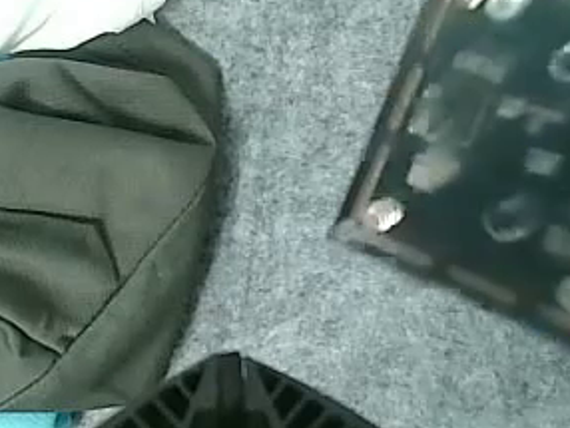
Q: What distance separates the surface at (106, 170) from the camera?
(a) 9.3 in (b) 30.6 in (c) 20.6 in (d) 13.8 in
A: a
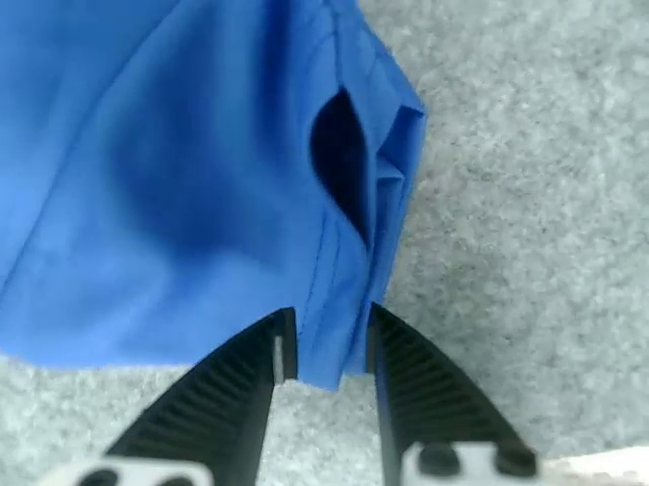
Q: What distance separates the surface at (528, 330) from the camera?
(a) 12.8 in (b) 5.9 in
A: b
